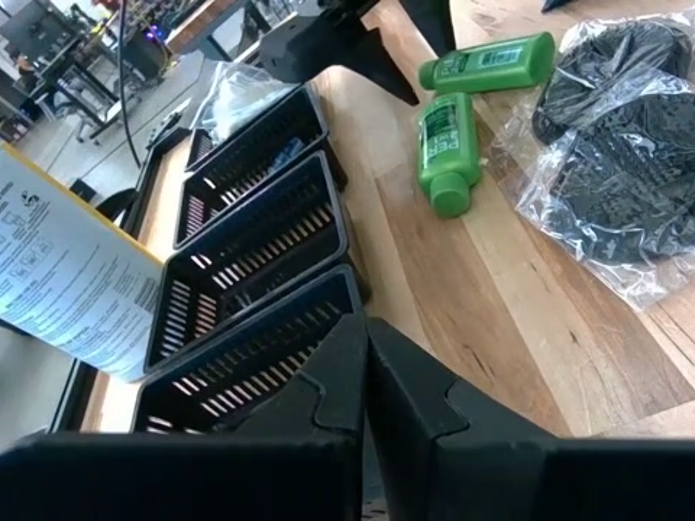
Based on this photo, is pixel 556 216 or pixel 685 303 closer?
pixel 685 303

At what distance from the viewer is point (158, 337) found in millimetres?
311

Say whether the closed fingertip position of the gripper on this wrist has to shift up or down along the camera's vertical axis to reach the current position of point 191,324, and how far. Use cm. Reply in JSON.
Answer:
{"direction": "down", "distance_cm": 2.8}

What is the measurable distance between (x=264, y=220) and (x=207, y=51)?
5.275ft

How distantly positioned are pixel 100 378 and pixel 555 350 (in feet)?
1.285

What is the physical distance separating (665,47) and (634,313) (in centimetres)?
16.3

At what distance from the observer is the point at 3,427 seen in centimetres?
248.7

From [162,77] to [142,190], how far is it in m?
5.368

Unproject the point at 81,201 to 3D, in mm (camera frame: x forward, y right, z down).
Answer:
(348, -204, -45)

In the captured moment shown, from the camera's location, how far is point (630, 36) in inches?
11.00

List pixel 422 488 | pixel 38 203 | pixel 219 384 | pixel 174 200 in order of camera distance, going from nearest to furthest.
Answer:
1. pixel 422 488
2. pixel 219 384
3. pixel 38 203
4. pixel 174 200

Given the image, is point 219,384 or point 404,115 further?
point 404,115

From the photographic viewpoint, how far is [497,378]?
213mm

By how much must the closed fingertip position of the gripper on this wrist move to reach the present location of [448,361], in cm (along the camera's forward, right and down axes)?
(12.3, 4.5, 3.0)

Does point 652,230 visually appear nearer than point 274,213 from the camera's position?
Yes

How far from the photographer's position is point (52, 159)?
509.9cm

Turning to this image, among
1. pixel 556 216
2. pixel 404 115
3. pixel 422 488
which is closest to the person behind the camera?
pixel 422 488

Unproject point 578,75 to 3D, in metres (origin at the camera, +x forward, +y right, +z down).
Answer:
(0.290, 0.139, -0.112)

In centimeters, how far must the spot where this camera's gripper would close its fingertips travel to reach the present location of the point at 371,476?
9.6

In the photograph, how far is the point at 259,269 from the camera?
1.240 feet

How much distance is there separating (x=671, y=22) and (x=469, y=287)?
0.198m

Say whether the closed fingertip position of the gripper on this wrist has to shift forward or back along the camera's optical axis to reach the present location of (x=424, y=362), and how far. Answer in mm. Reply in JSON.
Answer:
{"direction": "back", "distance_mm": 30}

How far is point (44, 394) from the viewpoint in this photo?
8.032ft

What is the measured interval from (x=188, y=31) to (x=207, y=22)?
7.4 centimetres

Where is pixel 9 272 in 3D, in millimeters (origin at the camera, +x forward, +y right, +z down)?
(299, -226, 8)

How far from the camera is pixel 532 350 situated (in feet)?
0.696

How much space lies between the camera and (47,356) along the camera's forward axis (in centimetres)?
273.2
